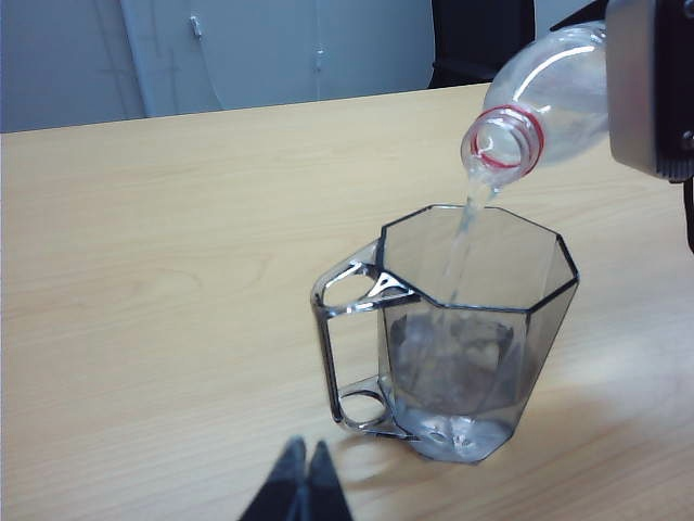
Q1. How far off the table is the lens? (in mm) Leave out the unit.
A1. 215

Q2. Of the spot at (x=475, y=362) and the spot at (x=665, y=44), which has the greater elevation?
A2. spot at (x=665, y=44)

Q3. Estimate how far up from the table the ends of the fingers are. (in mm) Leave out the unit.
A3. 129

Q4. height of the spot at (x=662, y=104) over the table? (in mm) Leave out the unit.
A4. 161

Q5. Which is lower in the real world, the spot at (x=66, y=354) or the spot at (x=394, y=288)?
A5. spot at (x=66, y=354)

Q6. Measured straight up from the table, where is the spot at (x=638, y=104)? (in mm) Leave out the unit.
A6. 158

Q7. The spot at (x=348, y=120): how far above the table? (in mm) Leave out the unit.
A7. 0

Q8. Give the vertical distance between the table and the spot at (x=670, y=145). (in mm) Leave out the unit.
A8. 146

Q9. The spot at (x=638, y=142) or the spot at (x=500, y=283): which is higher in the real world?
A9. spot at (x=638, y=142)

